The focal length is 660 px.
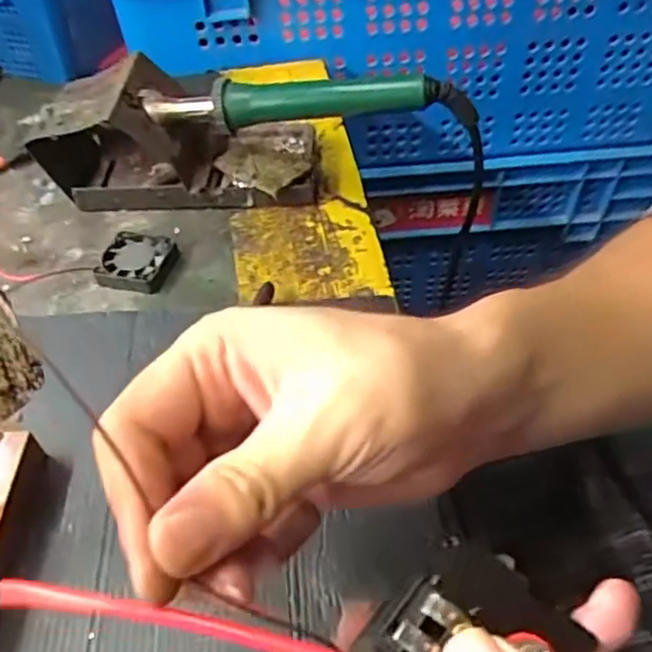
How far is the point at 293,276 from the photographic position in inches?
15.78

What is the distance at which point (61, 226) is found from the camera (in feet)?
1.446

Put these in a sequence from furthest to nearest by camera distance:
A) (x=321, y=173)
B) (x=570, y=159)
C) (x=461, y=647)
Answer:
(x=570, y=159) > (x=321, y=173) > (x=461, y=647)

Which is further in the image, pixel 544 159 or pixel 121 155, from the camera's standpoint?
pixel 544 159

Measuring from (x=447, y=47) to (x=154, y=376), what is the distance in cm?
50.9

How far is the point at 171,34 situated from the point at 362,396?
49.2 centimetres

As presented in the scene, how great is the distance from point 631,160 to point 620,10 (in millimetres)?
165

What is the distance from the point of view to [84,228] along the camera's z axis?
439mm

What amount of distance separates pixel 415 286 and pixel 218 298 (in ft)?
1.583

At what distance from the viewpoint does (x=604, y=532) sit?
372mm

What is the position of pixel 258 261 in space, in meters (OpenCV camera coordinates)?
(-0.042, -0.040, 0.411)

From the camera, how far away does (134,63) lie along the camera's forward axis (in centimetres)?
41.1

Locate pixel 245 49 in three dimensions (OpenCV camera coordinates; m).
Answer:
(-0.071, -0.243, 0.581)

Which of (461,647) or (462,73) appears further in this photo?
(462,73)

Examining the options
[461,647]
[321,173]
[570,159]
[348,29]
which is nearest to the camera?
[461,647]

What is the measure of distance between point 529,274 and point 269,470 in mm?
726

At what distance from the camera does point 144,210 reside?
44.6 cm

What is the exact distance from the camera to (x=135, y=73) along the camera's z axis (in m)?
0.410

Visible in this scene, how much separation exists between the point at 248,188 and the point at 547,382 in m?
0.258

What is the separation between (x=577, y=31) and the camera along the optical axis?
0.597 m

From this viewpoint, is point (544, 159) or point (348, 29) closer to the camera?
point (348, 29)

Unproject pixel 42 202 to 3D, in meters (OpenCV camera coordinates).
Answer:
(-0.196, -0.085, 0.460)

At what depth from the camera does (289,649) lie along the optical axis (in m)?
0.157
